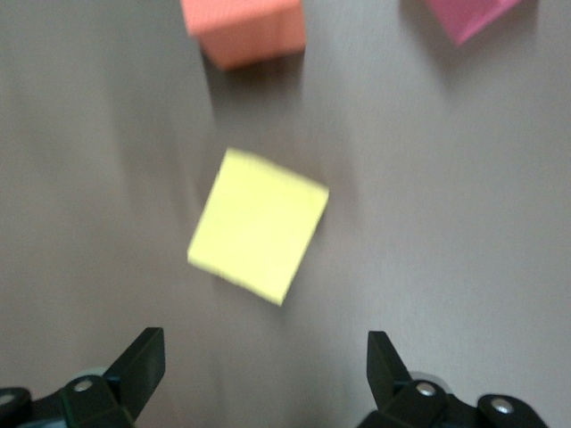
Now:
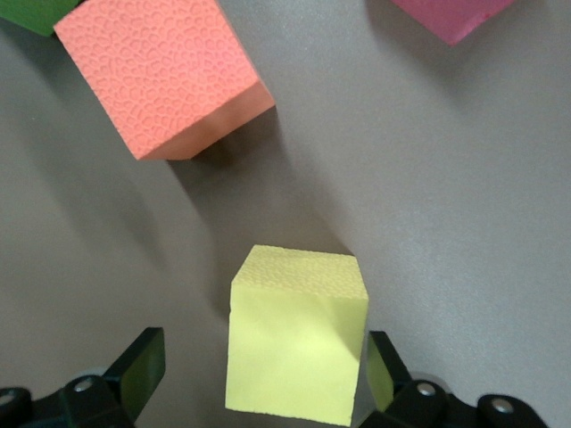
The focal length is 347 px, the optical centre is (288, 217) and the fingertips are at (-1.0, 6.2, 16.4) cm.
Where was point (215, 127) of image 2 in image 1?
[260, 38]
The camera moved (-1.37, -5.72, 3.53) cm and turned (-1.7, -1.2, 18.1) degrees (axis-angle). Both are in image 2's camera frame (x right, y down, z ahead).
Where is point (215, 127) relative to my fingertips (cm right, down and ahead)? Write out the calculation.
Same point in image 1: (260, 38)
Lens distortion: small
Without the rotation = (260, 38) rotated by (1.7, 1.2, -18.1) degrees = (210, 42)
Shift in y = 42 − 127 = -85 px
Pixels from centre = 42 − 217 = -175 px
Depth = (focal length × move down − pixels from centre × move ahead) ÷ shift = (347 × (-5.72) − (-175) × 3.53) ÷ (-85) = (-1984.84 − (-617.75)) ÷ (-85) = -1367.09 ÷ (-85) = 16.1 cm
Right of the camera = (x − centre x) × depth ÷ focal length = (215 − 288) × 16.1 ÷ 347 = -3.4 cm
Down from the camera = (y − centre y) × depth ÷ focal length = (127 − 217) × 16.1 ÷ 347 = -4.2 cm
From the fingertips = (right, down, depth) − fingertips = (-3.4, -4.2, 16.1) − (-1.0, 6.2, 16.4) = (-2.4, -10.4, -0.3) cm
Between the fingers? no
